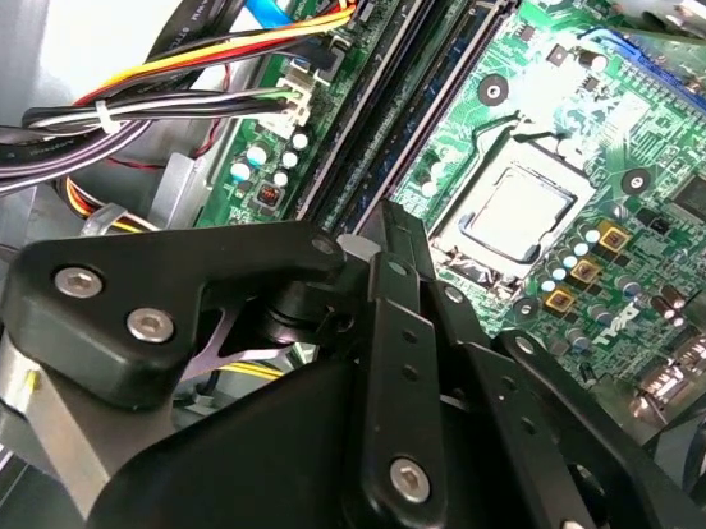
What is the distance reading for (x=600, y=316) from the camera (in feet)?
0.780

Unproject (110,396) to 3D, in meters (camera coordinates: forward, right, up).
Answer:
(0.069, -0.033, -0.018)

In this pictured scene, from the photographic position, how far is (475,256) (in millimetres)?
226

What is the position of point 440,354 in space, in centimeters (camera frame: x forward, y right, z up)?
(10.8, 1.9, -1.9)

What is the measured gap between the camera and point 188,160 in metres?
0.216

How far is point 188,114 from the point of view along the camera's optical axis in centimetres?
15.2

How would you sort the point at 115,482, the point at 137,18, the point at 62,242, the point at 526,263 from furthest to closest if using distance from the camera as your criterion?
1. the point at 526,263
2. the point at 137,18
3. the point at 62,242
4. the point at 115,482

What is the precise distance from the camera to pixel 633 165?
0.209 meters

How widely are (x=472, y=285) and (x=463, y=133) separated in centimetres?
7.3

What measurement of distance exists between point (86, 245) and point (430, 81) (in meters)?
0.143

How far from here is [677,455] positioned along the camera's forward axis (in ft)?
0.683

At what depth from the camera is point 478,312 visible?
9.72 inches

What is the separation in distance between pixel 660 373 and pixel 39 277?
28.2 centimetres

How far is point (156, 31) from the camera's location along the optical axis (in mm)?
202

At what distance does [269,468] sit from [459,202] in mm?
170

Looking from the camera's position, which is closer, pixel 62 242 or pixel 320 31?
pixel 62 242

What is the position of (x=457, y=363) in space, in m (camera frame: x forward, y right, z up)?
(0.101, 0.021, -0.020)

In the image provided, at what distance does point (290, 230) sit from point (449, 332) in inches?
1.64

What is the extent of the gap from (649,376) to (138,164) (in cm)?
27.3

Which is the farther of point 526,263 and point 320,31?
point 526,263

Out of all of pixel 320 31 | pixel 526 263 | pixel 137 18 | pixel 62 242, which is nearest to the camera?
pixel 62 242

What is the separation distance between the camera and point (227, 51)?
0.468 ft

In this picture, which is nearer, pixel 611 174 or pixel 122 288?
pixel 122 288
